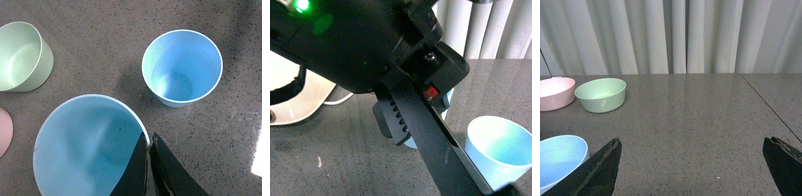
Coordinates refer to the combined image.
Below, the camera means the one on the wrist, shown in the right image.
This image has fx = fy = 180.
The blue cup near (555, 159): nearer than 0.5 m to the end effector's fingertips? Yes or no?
yes
